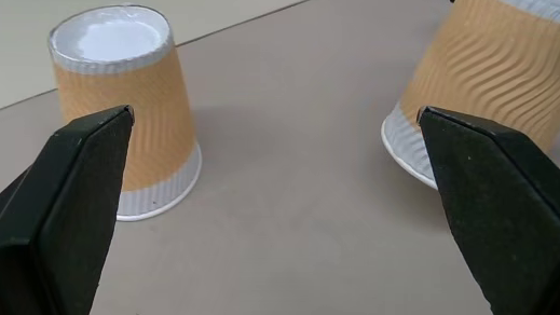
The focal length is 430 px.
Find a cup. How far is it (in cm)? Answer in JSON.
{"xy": [113, 54], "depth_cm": 18.0}
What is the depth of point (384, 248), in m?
0.197
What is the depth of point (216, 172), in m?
0.234
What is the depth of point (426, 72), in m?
0.195
